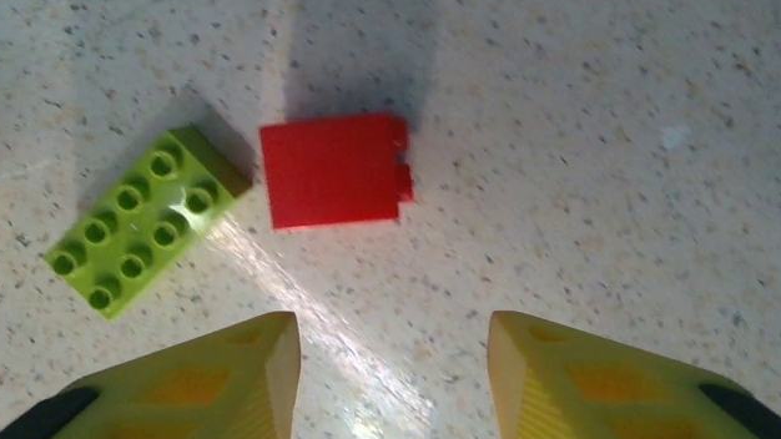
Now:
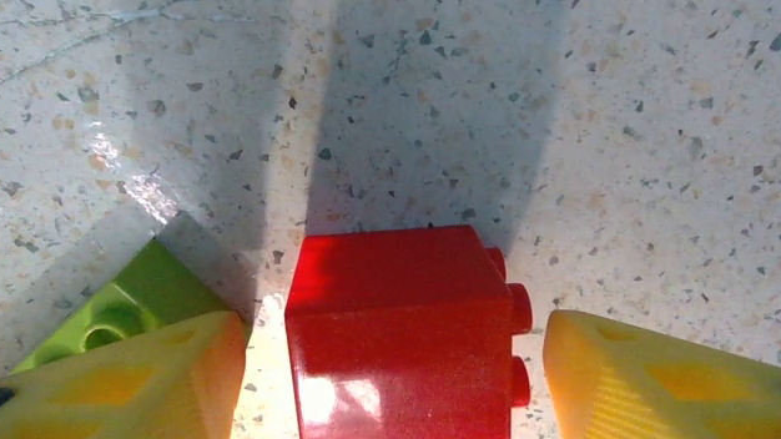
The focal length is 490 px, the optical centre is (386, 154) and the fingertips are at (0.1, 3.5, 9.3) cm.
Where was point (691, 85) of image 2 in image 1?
[529, 9]
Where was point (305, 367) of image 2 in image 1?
[272, 169]
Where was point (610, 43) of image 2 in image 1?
out of view
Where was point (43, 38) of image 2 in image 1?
[131, 0]
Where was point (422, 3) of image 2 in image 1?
out of view
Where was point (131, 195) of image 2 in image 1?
[178, 95]
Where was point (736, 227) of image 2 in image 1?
[577, 107]
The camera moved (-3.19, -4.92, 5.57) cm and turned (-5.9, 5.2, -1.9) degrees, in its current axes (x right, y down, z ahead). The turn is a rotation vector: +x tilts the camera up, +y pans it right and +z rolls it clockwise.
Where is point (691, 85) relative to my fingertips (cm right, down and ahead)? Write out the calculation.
Match in image 1: (529, 9)
Lens distortion: small
Corrected for the turn = (529, 9) rotated by (5.9, -5.2, 1.9) degrees = (492, -40)
Parallax in x = 492 - 691 = -199 px
Pixels from centre = 492 - 386 = 106 px
Depth = (focal length * move right - pixels from centre * move ahead) / parallax = (490 * (-3.19) - 106 * 5.57) / (-199) = (-1563.1 - 590.42) / (-199) = -2153.52 / (-199) = 10.8 cm
Right of the camera = (x - centre x) * depth / focal length = (691 - 386) * 10.8 / 490 = 6.7 cm
Down from the camera = (y - centre y) * depth / focal length = (85 - 154) * 10.8 / 490 = -1.5 cm
Offset = (right, down, depth) - fingertips = (6.7, -1.5, 10.8) - (0.1, 3.5, 9.3) = (6.6, -5.0, 1.5) cm
Between the fingers? no
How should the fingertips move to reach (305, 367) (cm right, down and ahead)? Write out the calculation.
Match in image 1: (272, 169)
Lens distortion: small
Corrected for the turn = (272, 169) rotated by (5.9, -5.2, 1.9) degrees = (224, 114)
Parallax in y = 114 - 367 = -253 px
Pixels from centre = 114 - 154 = -40 px
Depth = (focal length * move down - pixels from centre * move ahead) / parallax = (490 * (-4.92) - (-40) * 5.57) / (-253) = (-2410.8 - (-222.8)) / (-253) = -2188 / (-253) = 8.6 cm
Right of the camera = (x - centre x) * depth / focal length = (305 - 386) * 8.6 / 490 = -1.4 cm
Down from the camera = (y - centre y) * depth / focal length = (367 - 154) * 8.6 / 490 = 3.7 cm
Offset = (right, down, depth) - fingertips = (-1.4, 3.7, 8.6) - (0.1, 3.5, 9.3) = (-1.5, 0.2, -0.7) cm
Between the fingers? yes
